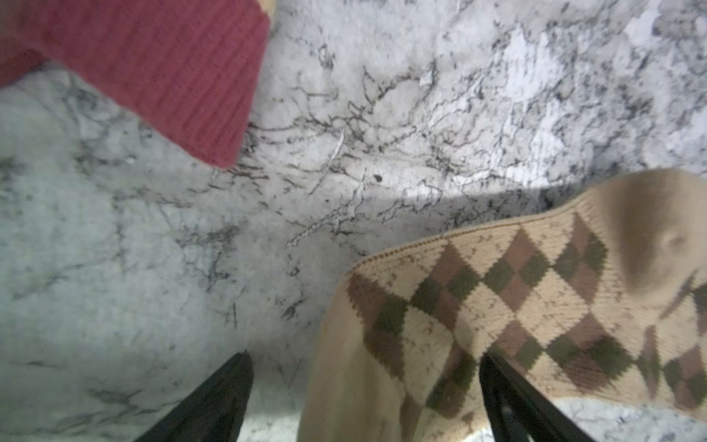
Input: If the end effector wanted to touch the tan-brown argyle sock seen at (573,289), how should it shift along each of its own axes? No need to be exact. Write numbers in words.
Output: Nine centimetres right / two centimetres up / two centimetres forward.
